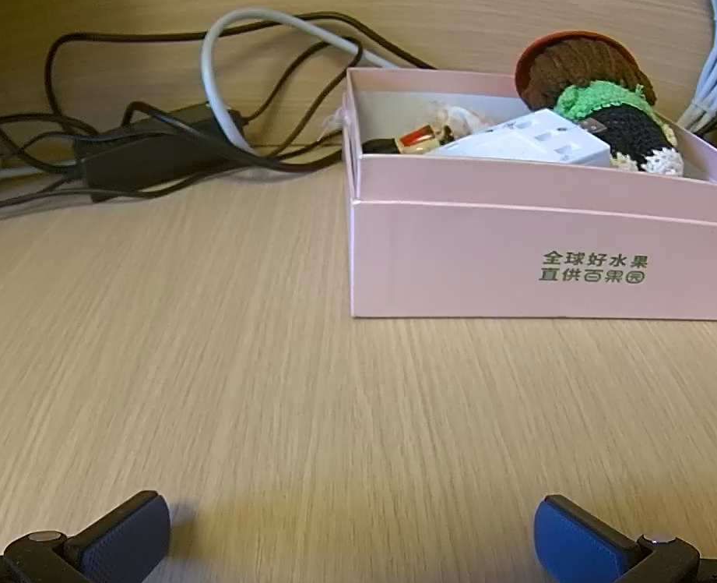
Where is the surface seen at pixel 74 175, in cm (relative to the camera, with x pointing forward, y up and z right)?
(36.3, 8.4, -19.3)

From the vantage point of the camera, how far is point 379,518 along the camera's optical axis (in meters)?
0.152

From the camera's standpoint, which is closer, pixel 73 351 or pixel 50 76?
pixel 73 351

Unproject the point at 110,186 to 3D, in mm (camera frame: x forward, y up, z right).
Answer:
(335, 68, -151)

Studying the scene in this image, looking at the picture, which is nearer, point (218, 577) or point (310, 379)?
point (218, 577)

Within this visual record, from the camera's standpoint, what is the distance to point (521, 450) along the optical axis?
0.178 metres

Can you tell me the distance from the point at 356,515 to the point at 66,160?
0.357m

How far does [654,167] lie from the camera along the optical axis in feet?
0.912

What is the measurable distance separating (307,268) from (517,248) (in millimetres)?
96

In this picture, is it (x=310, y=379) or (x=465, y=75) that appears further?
(x=465, y=75)

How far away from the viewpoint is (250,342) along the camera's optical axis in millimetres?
220

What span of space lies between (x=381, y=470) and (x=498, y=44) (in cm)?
34.2

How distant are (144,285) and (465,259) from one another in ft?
0.469

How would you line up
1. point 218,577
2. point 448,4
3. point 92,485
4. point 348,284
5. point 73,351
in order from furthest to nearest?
1. point 448,4
2. point 348,284
3. point 73,351
4. point 92,485
5. point 218,577

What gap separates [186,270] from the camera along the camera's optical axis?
0.268 m

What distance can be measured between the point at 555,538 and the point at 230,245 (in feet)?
0.703

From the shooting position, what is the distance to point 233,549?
14.1cm

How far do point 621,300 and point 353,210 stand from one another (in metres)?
0.131

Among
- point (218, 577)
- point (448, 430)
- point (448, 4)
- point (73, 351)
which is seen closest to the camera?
point (218, 577)

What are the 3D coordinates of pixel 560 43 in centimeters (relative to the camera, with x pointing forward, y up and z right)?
(32.8, 15.9, 12.5)

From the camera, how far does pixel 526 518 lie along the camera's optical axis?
154mm

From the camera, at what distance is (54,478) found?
0.157m

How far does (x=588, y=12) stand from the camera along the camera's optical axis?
0.384m
